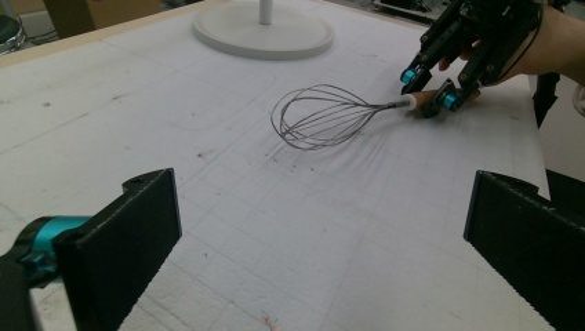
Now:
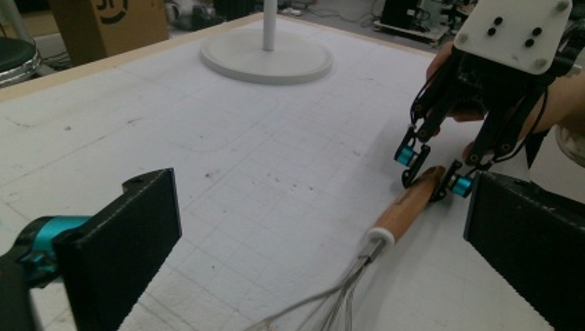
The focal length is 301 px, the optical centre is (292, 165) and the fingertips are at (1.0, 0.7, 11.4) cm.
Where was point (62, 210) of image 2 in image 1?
[39, 193]
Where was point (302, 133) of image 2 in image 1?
[302, 110]
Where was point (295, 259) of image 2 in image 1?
[296, 246]
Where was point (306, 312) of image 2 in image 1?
[308, 303]
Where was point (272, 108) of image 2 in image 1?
[270, 84]
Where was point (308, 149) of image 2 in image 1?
[308, 128]
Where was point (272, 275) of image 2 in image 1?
[270, 263]
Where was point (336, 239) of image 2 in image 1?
[340, 224]
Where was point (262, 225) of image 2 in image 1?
[260, 209]
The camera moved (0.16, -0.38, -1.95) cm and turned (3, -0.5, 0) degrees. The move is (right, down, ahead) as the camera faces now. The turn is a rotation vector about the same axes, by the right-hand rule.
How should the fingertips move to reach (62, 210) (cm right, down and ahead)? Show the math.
Same point in image 1: (39, 193)
Lens distortion: small
Without the rotation = (39, 193) rotated by (-3, 0.5, 0) degrees = (42, 209)
Shift in x = 42 - 62 = -20 px
Pixels from centre = 42 - 292 = -250 px
Depth = (focal length · move right - pixels from centre · move ahead) / shift = (301 · 0.16 - (-250) · (-1.95)) / (-20) = (48.16 - 487.5) / (-20) = -439.34 / (-20) = 22.0 cm
Right of the camera ≈ -17.0 cm
Down from the camera ≈ 3.3 cm
Offset = (right, down, depth) - fingertips = (-17.0, 3.3, 22.0) - (1.0, 0.7, 11.4) = (-18.0, 2.6, 10.6) cm
Would closing now pinch that exact spot? no
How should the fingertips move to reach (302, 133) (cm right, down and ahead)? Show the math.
Same point in image 1: (302, 110)
Lens distortion: small
Without the rotation = (302, 110) rotated by (-3, 0.5, 0) degrees = (305, 126)
Shift in y = 126 - 133 = -7 px, too small to triangulate
Estimated depth ≈ 32.7 cm
Right of the camera = (x - centre x) · depth / focal length = (302 - 292) · 32.7 / 301 = 1.1 cm
Down from the camera = (y - centre y) · depth / focal length = (133 - 165) · 32.7 / 301 = -3.5 cm
Offset = (right, down, depth) - fingertips = (1.1, -3.5, 32.7) - (1.0, 0.7, 11.4) = (0.1, -4.2, 21.3) cm
Would closing now pinch that exact spot? no
